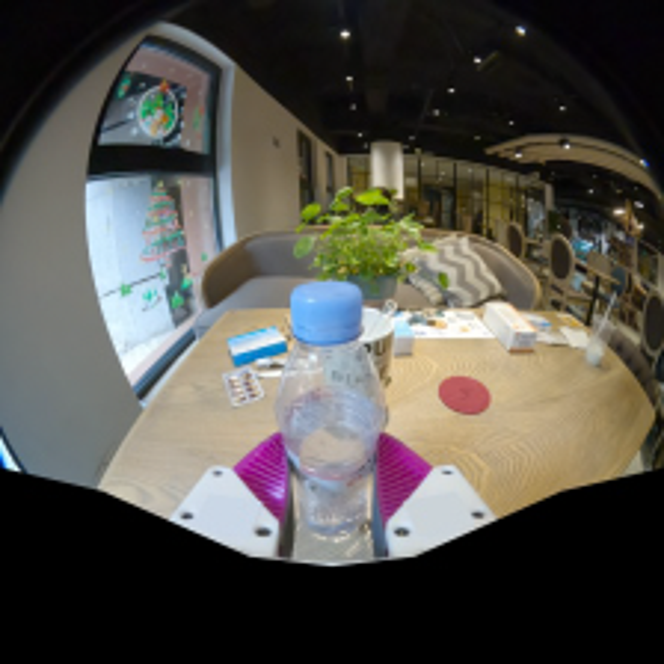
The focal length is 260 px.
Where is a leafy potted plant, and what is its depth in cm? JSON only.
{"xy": [363, 238], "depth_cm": 50.0}
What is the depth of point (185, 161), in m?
1.072
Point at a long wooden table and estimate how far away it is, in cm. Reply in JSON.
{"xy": [505, 446], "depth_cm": 25.7}
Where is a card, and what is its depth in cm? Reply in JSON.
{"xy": [241, 386], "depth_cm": 39.3}
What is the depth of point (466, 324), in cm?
56.8
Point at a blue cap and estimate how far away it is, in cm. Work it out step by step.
Location: (327, 309)
Edge pixels: (291, 314), (360, 314)
Span in pixels = 360 - 291 = 69 px
Real span ≈ 2.5 cm
Depth = focal length * real span / span in pixels = 260 * 2.5 / 69 = 9.4 cm
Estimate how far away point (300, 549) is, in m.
0.170
